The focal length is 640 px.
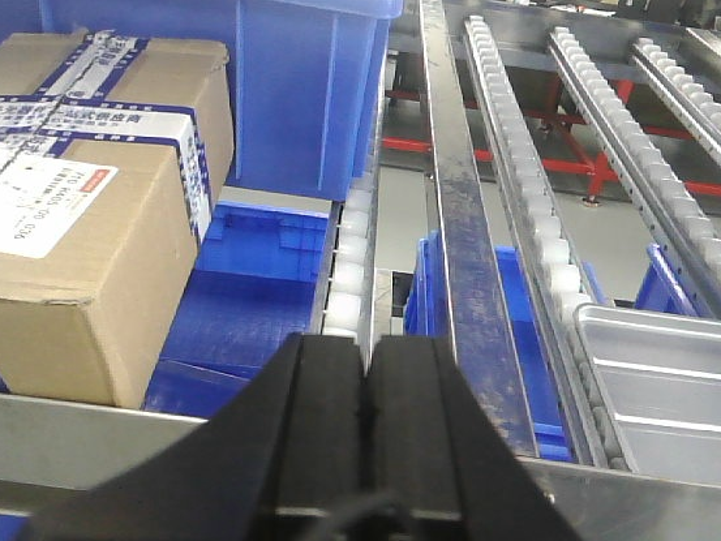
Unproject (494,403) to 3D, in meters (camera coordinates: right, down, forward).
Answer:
(0.071, 0.071, 0.347)

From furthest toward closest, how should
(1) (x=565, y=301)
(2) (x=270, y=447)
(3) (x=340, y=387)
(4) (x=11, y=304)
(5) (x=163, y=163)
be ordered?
1. (1) (x=565, y=301)
2. (5) (x=163, y=163)
3. (4) (x=11, y=304)
4. (3) (x=340, y=387)
5. (2) (x=270, y=447)

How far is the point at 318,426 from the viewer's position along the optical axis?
3.63 inches

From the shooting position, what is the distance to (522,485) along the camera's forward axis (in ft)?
0.256

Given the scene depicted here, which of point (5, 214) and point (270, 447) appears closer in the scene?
point (270, 447)

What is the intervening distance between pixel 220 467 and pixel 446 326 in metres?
0.324

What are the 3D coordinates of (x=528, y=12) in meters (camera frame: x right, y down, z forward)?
(0.278, -0.428, 1.052)

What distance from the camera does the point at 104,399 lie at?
30.5 centimetres

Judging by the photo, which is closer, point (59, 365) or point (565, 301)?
point (59, 365)

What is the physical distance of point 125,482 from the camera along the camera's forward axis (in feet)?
0.232

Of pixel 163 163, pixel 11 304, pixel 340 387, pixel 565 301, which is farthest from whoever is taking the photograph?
pixel 565 301

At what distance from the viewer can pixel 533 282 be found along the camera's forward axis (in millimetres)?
501

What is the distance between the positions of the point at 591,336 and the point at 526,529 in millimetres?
378

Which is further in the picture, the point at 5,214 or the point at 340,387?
the point at 5,214

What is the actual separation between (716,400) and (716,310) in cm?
15.2

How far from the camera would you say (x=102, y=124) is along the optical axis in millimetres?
364

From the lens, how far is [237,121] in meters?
0.470

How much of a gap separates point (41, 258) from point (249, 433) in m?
0.232

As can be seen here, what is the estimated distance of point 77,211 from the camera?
30.7 centimetres

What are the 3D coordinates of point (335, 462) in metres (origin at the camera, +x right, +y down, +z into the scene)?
(-0.003, 0.025, 0.086)

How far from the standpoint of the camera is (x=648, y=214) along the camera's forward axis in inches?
25.81

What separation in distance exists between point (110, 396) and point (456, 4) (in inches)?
37.40

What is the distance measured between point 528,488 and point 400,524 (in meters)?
0.016
